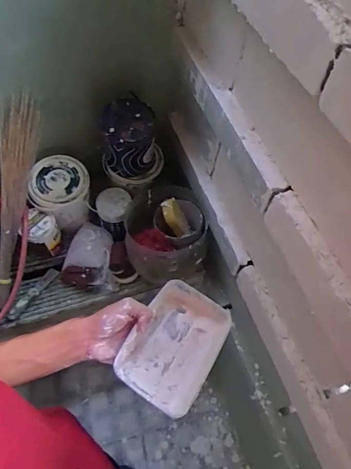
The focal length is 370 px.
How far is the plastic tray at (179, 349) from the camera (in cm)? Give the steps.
Edge pixels: (208, 297), (141, 396)
Real span ~ 17.1 cm
Span in the image = sqrt((208 - 141)**2 + (396 - 297)**2) = 120 px
Depth = focal length * real span / span in the image = 370 * 17.1 / 120 = 52.7 cm
